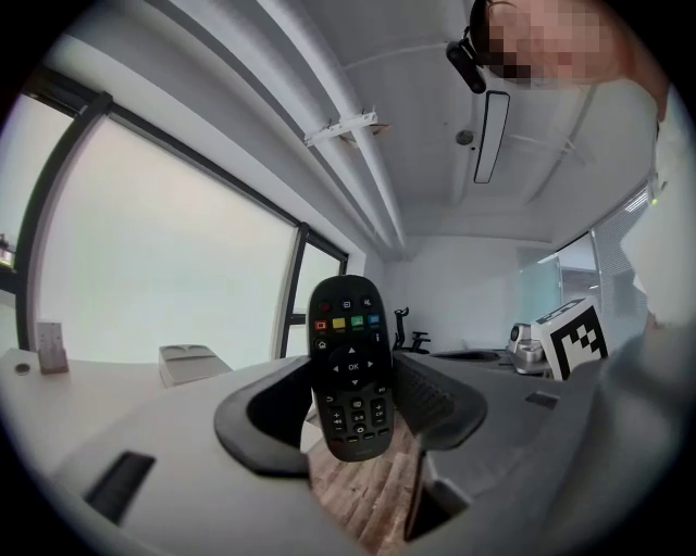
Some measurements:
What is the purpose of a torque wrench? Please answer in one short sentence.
A torque wrench is used to tighten a fastener to a specified torque.
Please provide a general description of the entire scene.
The wide-angle view shows a gripper holding a black remote control in a bright room with large windows and a white ceiling with exposed pipes. A black office chair is visible in the background, and a white box bearing a black-and-white square marker stands on the right. Part of a person with a pixelated face appears in the upper right.
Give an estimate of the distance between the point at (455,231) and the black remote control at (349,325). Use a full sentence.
Going straight from the point at (455,231) to the black remote control at (349,325) covers 324 cm.
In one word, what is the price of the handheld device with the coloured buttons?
Unknown
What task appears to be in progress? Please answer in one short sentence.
A gripper appears to be grasping and holding up a black remote control.
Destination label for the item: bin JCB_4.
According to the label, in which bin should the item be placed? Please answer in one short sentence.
The item should be placed in bin JCB_4.
